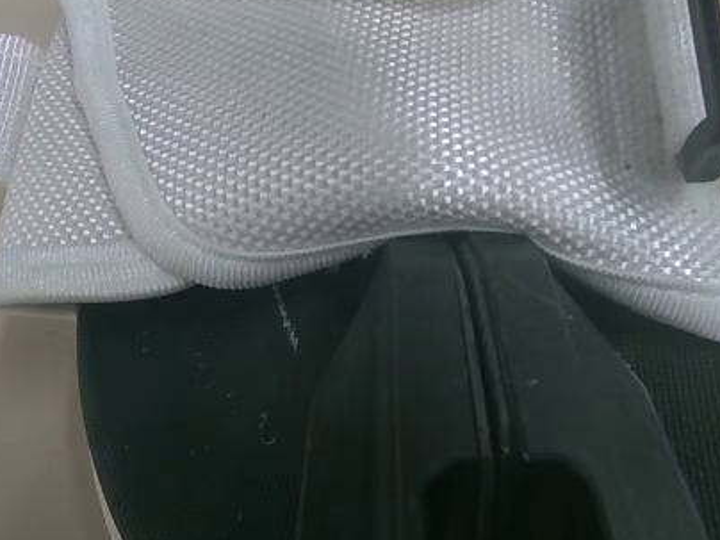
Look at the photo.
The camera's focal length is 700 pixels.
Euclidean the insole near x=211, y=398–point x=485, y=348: 4 centimetres
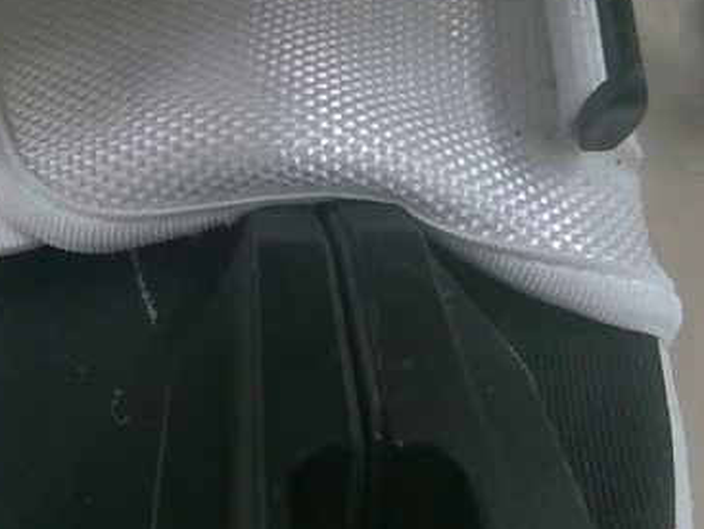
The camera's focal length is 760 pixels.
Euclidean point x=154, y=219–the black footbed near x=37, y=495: 3 centimetres
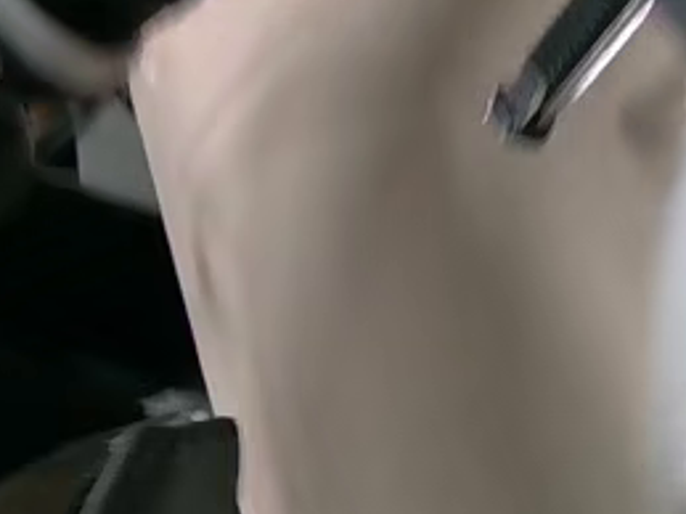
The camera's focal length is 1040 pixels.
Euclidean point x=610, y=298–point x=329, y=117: 12 centimetres
